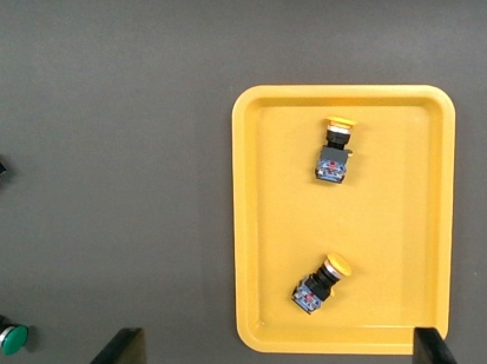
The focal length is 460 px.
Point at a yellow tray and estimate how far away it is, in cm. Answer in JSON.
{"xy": [385, 219], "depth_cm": 57.9}
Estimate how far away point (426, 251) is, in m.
0.58
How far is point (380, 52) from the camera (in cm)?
55.8
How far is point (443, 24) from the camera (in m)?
0.55
